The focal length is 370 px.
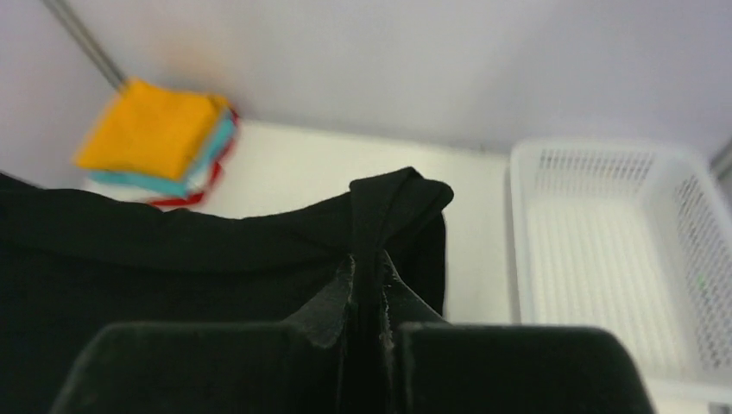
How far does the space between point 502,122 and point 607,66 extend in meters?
0.171

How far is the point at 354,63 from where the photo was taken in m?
0.639

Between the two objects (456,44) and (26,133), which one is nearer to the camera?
(456,44)

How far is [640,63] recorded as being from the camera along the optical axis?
19.69 inches

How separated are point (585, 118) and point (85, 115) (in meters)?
1.001

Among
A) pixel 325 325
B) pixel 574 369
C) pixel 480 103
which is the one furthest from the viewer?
pixel 480 103

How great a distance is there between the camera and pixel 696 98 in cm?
51.6

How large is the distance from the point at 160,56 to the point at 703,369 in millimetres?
1041

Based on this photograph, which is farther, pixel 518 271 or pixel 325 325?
pixel 518 271

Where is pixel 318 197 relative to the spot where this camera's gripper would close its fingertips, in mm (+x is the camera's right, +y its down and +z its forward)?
(-96, -45, 551)

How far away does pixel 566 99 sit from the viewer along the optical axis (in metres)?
0.576

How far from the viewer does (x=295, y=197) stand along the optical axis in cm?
70.6

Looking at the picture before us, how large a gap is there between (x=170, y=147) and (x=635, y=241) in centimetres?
81.0

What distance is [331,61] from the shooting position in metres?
0.651

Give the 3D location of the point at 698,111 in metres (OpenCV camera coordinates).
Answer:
(0.473, -0.143, 0.530)

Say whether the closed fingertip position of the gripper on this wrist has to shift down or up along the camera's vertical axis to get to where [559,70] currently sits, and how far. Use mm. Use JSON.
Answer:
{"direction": "up", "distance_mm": 225}

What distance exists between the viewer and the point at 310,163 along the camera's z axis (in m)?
0.750

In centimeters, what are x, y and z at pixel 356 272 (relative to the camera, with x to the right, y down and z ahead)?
(-0.4, 1.8, 11.4)

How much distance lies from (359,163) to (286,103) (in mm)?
203

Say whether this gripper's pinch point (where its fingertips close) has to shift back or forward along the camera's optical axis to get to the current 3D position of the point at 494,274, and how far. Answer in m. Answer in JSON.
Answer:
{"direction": "forward", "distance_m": 0.429}

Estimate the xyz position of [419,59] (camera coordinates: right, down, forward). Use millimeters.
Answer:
(79, -244, 596)

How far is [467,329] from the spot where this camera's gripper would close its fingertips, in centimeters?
11.6

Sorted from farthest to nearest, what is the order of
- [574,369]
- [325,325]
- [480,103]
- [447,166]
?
[447,166]
[480,103]
[325,325]
[574,369]

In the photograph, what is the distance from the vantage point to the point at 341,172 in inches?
28.64

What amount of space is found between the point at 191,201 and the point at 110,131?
22.6 centimetres

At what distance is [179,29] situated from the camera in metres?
0.693

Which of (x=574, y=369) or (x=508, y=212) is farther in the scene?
(x=508, y=212)
